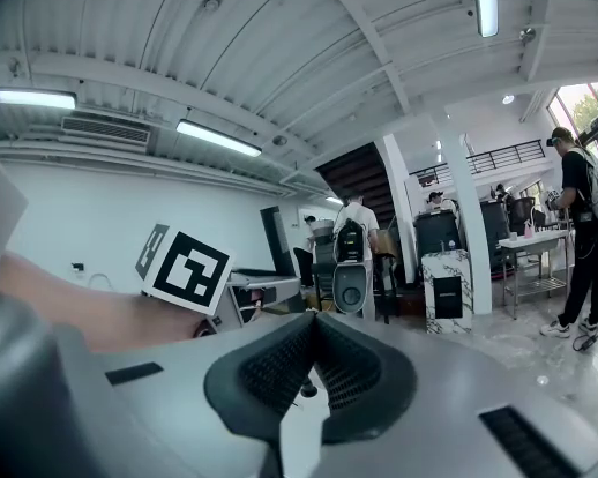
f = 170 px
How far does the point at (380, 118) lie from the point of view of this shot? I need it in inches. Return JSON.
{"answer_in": 126.4}
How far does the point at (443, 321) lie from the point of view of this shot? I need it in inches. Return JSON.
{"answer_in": 83.6}
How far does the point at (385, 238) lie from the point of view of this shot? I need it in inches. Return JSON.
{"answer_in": 135.1}
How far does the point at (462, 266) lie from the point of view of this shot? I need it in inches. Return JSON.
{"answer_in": 77.4}
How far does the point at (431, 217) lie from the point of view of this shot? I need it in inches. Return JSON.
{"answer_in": 121.8}
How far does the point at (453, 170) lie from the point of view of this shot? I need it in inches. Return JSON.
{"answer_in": 95.6}
